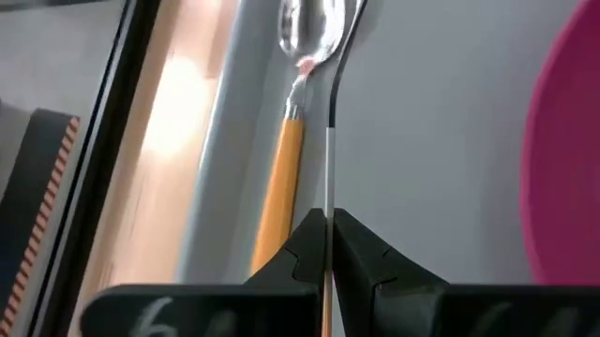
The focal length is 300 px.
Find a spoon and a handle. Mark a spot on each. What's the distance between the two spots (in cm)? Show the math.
Spoon: pixel (311, 20), depth ≈ 16.2 cm
Handle: pixel (276, 219), depth ≈ 15.6 cm
Offset across the image ≈ 10.7 cm
Depth offset = 16.2 − 15.6 = 0.6 cm
Distance = √(offset across the image² + depth offset²) = √(10.7² + 0.6²) = 10.7 cm
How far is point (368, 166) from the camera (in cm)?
14.9
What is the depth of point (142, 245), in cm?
20.3
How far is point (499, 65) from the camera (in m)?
0.133
